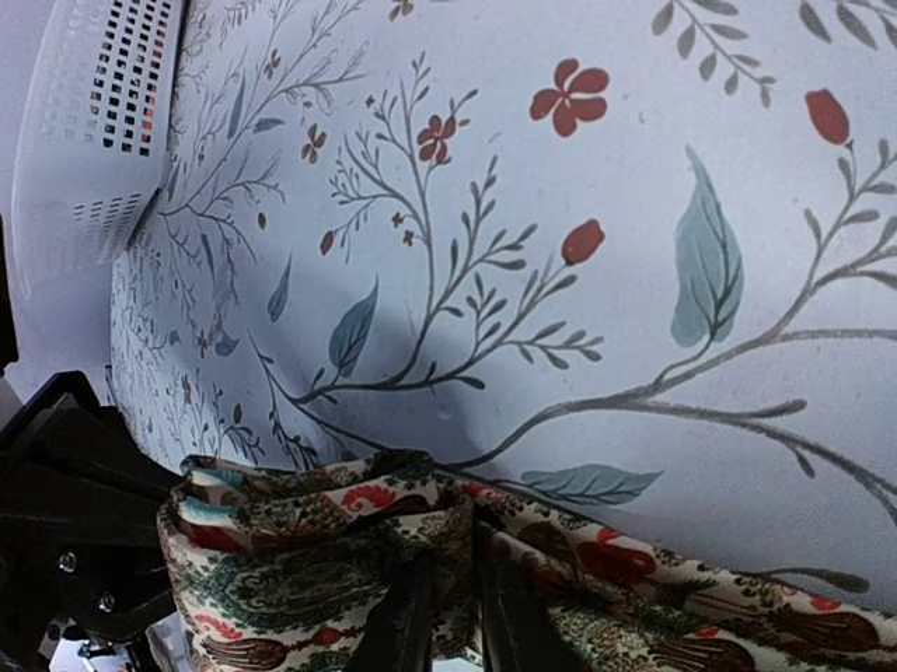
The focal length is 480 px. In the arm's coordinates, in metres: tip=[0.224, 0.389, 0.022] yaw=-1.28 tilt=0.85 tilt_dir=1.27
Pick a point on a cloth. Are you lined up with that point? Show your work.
Cloth: pixel (282, 559)
Going straight down, the gripper lands at: (490, 559)
Offset right in the picture ≈ -0.012 m
Offset up in the picture ≈ 0.012 m
Picture right, in the arm's axes = (cos(yaw), sin(yaw)) = (cos(-1.28), sin(-1.28)) = (0.287, -0.958)
Picture up, in the arm's axes = (-sin(yaw), cos(yaw)) = (0.958, 0.287)
Move = offset right × picture right + offset up × picture up = -0.012 × (0.287, -0.958) + 0.012 × (0.958, 0.287) = (0.008, 0.015) m
New position = tip + move = (0.224, 0.389) + (0.008, 0.015) = (0.232, 0.404) m
Length of the move = √(0.008² + 0.015²) = 0.017 m
Lined up (within 0.02 m)? 0.017 < 0.02, so yes
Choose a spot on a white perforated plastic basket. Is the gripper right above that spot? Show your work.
White perforated plastic basket: pixel (94, 122)
Going straight down, the gripper lands at: (490, 559)
Offset right in the picture ≈ -0.245 m
Offset up in the picture ≈ 0.188 m
Picture right, in the arm's axes = (cos(yaw), sin(yaw)) = (cos(-1.28), sin(-1.28)) = (0.287, -0.958)
Picture up, in the arm's axes = (-sin(yaw), cos(yaw)) = (0.958, 0.287)
Move = offset right × picture right + offset up × picture up = -0.245 × (0.287, -0.958) + 0.188 × (0.958, 0.287) = (0.110, 0.289) m
New position = tip + move = (0.224, 0.389) + (0.110, 0.289) = (0.334, 0.678) m
Length of the move = √(0.110² + 0.289²) = 0.309 m
Lined up (within 0.02 m)? 0.309 ≥ 0.02, so no
